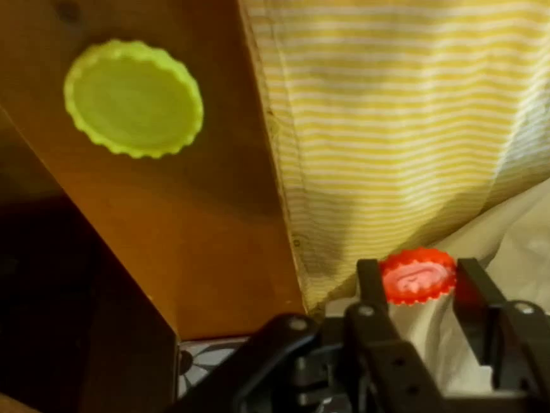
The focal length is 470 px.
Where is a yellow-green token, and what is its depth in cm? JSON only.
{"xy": [132, 97], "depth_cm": 11.7}
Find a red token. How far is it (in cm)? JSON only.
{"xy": [417, 270], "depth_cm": 16.8}
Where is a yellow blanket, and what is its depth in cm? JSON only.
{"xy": [439, 99], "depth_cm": 27.0}
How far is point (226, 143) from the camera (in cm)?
14.1
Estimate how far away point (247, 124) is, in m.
0.136
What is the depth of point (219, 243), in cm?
17.8
